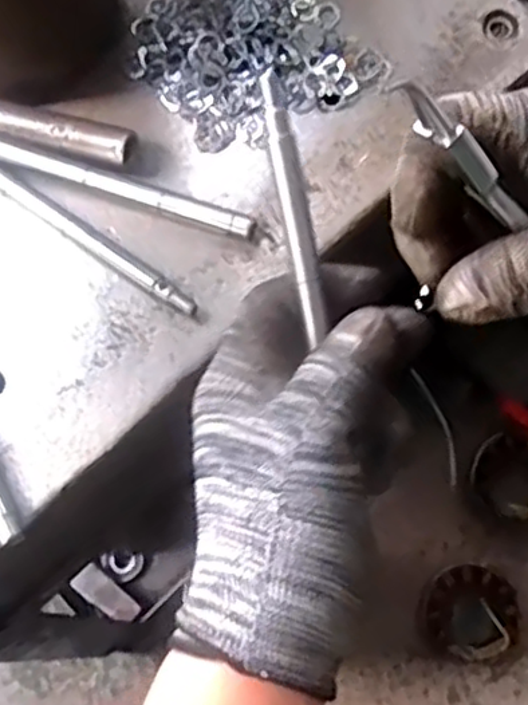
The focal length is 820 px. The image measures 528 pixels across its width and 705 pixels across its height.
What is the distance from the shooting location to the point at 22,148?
16.47 inches

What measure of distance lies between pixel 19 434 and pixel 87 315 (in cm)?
6.6

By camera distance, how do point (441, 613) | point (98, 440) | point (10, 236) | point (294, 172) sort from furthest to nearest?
point (441, 613)
point (10, 236)
point (98, 440)
point (294, 172)

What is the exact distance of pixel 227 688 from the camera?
0.274m

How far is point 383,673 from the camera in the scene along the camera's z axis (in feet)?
2.453

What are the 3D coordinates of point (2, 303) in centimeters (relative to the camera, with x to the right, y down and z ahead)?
(-13.0, -2.4, 41.3)

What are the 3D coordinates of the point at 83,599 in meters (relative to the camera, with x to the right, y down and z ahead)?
(-0.163, 0.224, 0.750)

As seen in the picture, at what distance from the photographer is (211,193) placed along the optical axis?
0.422m

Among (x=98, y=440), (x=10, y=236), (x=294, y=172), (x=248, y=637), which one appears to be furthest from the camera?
(x=10, y=236)

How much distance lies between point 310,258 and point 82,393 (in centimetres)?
13.9

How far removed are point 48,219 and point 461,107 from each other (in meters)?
0.220

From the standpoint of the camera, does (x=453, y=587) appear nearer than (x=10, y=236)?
No

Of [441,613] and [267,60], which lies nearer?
[267,60]

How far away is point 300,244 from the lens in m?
0.317

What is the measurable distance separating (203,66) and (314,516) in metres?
0.264

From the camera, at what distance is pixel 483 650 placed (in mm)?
707

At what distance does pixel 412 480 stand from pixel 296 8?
18.88 inches

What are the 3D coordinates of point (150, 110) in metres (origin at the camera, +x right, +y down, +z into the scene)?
(-0.060, -0.128, 0.440)

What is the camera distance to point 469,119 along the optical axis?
0.287 metres

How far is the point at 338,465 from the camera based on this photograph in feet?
0.915

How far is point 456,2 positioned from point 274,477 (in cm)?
30.8

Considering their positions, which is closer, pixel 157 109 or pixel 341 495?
pixel 341 495

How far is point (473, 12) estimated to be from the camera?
0.447 m
